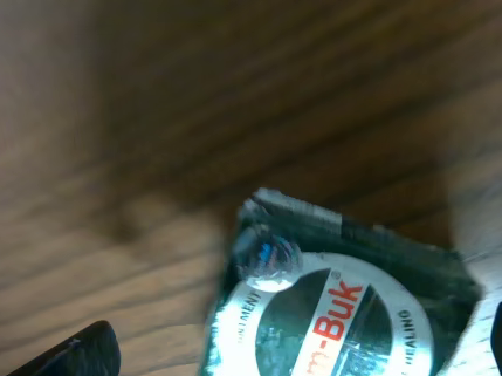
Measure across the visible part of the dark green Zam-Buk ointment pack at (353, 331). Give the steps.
Physical size ≈ 6.1 cm
Endpoints: (220, 295), (450, 358)
Size in the image = √((450 − 220)² + (358 − 295)²) = 238 px
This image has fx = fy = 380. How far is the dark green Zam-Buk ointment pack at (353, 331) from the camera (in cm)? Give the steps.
Distance = focal length × physical size / size in the image = 380 × 6.1 / 238 = 9.7 cm
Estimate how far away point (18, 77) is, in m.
0.117
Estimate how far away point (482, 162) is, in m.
0.105
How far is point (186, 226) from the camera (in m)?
0.122
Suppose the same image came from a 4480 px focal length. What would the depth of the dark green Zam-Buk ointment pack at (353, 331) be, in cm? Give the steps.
Distance = focal length × physical size / size in the image = 4480 × 6.1 / 238 = 114.8 cm
